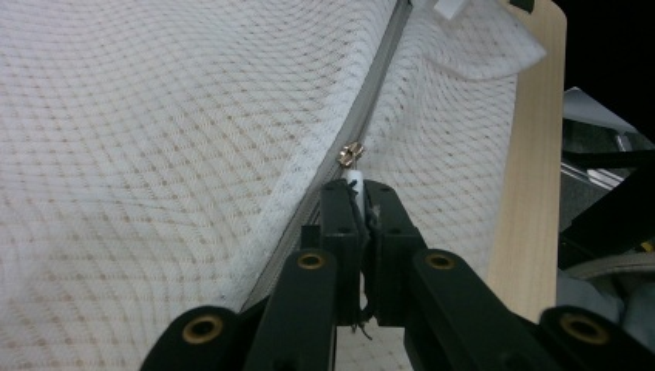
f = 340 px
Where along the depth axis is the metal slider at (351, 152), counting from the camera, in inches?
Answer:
Roughly 5.5 in.
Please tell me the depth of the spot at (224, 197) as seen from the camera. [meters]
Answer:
Roughly 0.141 m.
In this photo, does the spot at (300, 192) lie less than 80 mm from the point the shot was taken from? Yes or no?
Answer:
No.
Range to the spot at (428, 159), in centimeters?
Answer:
Roughly 17.3 cm.
